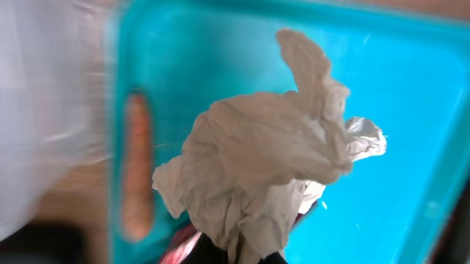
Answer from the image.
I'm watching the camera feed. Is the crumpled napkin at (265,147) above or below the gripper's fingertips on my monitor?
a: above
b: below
a
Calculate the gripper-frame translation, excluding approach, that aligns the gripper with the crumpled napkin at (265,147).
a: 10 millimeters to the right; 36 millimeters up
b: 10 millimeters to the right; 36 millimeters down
a
